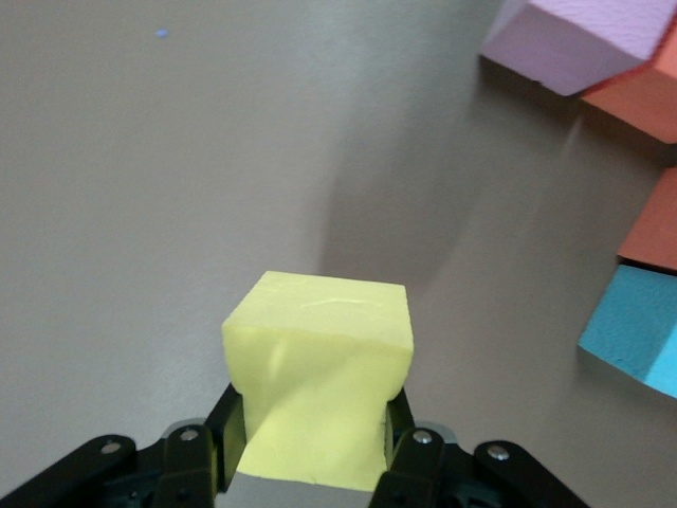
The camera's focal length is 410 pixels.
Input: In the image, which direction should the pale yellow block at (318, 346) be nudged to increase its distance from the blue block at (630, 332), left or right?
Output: left
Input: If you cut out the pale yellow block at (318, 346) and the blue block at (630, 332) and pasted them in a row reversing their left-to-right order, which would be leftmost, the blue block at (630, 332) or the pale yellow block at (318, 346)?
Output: the blue block
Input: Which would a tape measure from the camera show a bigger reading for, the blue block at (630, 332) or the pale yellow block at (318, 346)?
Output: the blue block
